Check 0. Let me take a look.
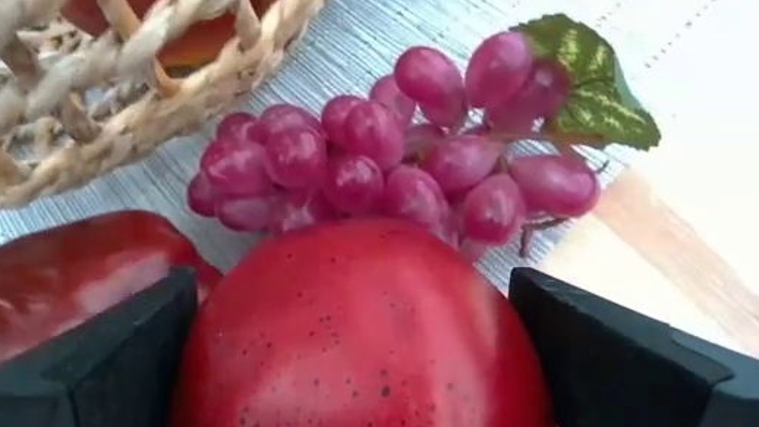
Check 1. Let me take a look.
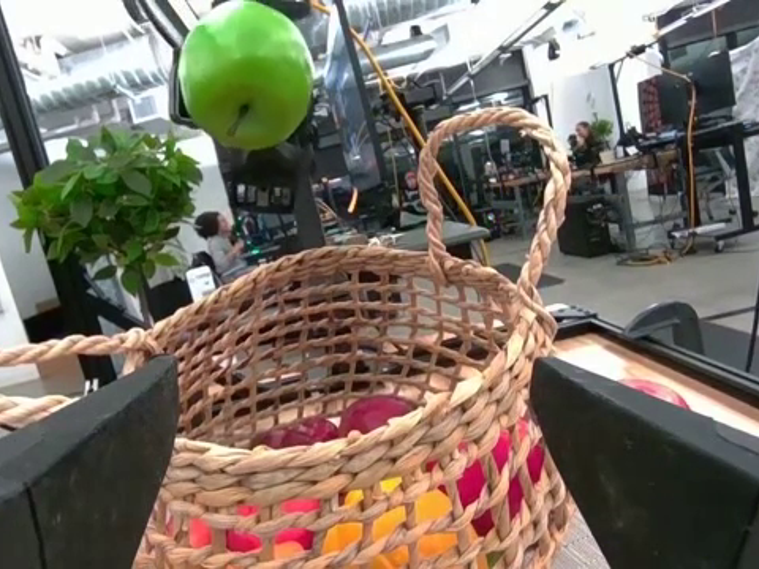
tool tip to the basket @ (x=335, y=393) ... 38.2 cm.
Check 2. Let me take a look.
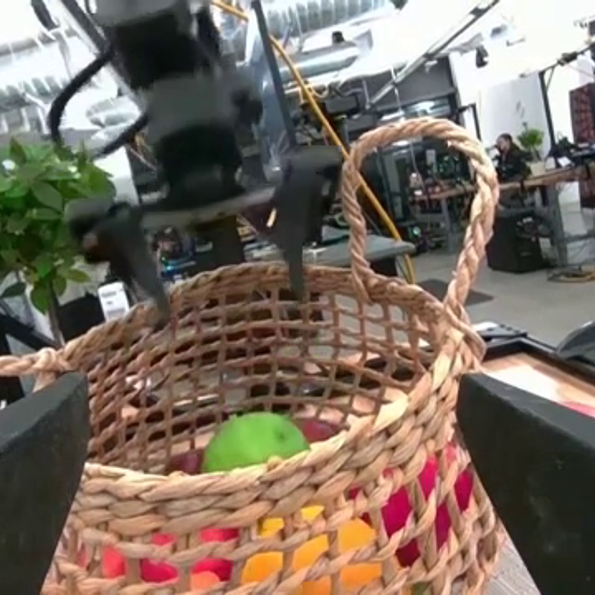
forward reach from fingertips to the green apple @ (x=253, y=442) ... 22.7 cm.
